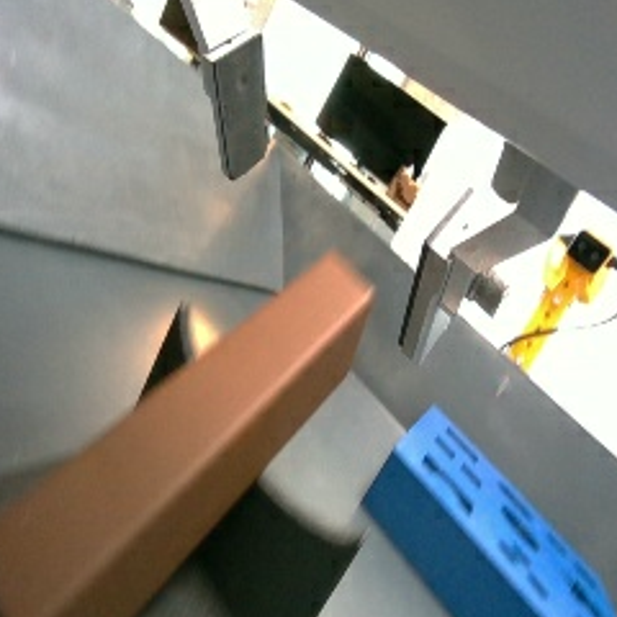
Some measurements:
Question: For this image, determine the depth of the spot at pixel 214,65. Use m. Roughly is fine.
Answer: 0.14m, roughly.

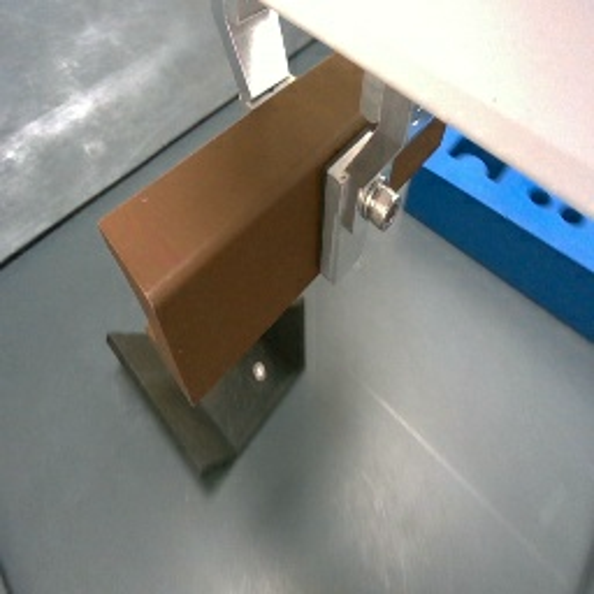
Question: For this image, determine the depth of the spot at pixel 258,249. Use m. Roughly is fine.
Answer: 0.11m, roughly.

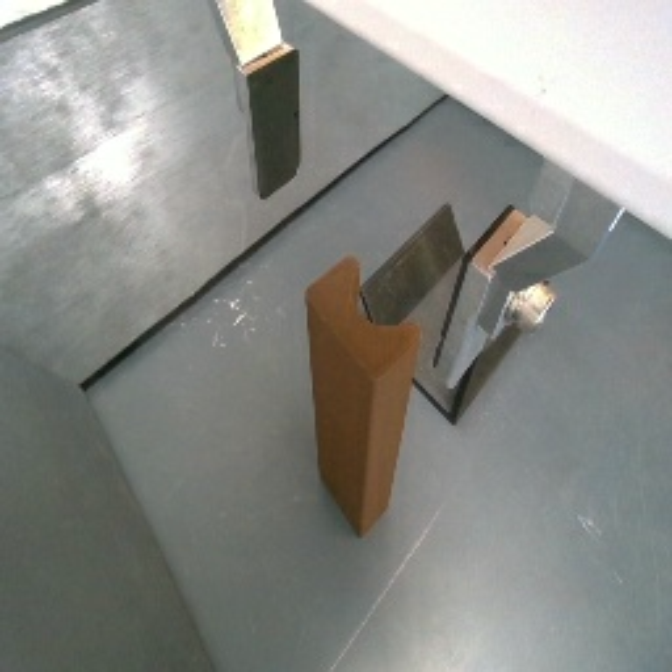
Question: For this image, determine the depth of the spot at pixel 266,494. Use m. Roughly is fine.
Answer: 0.30m, roughly.

